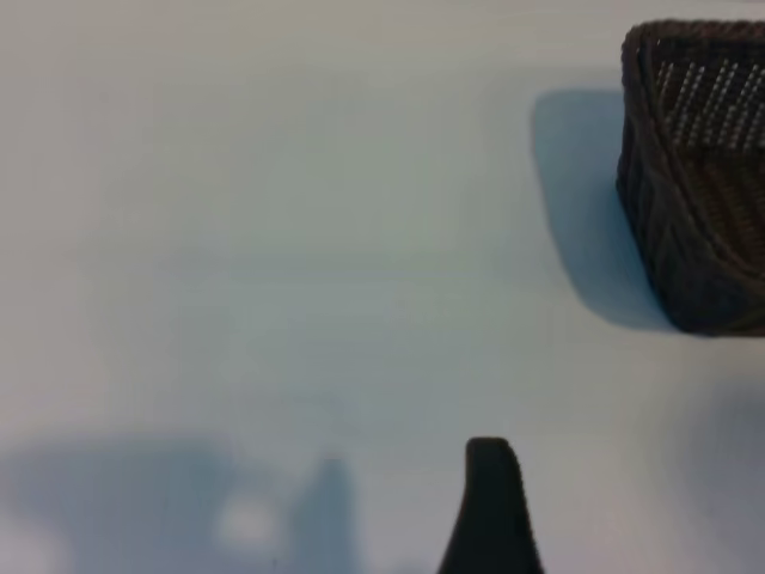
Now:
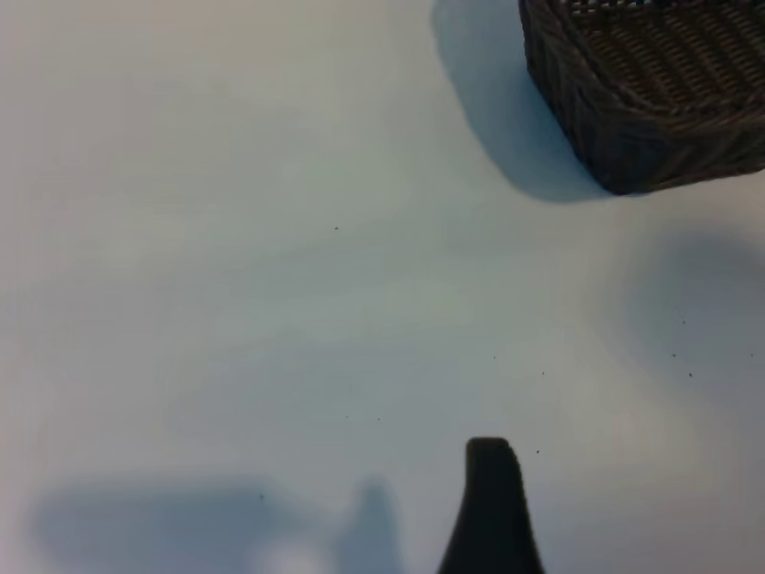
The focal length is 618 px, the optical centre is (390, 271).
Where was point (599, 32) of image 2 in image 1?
[692, 164]
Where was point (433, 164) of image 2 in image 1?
[504, 257]
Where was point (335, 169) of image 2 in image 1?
[408, 240]
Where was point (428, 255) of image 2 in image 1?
[483, 349]
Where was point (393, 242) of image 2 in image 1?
[451, 327]
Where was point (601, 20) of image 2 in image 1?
[698, 154]
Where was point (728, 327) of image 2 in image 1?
out of view
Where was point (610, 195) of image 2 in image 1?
[675, 330]
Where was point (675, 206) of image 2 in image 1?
[739, 356]
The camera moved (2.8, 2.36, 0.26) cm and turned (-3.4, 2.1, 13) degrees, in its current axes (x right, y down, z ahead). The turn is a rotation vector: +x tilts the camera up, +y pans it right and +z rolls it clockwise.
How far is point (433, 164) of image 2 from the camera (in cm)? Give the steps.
Match in image 1: (504, 257)
Lens distortion: small
Without the rotation = (504, 257) rotated by (3.4, -2.1, -13) degrees = (471, 198)
Shift in x = 471 - 433 = 38 px
Pixels from centre = 471 - 390 = 81 px
Depth = (focal length · move right - pixels from centre · move ahead) / shift = (618 · 2.8 - 81 · 0.26) / 38 = (1730.4 - 21.06) / 38 = 1709.34 / 38 = 45.0 cm
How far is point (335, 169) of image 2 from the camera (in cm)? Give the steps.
Match in image 1: (408, 240)
Lens distortion: small
Without the rotation = (408, 240) rotated by (3.4, -2.1, -13) degrees = (374, 203)
Shift in x = 374 - 335 = 39 px
Pixels from centre = 374 - 390 = -16 px
Depth = (focal length · move right - pixels from centre · move ahead) / shift = (618 · 2.8 - (-16) · 0.26) / 39 = (1730.4 - (-4.16)) / 39 = 1734.56 / 39 = 44.5 cm
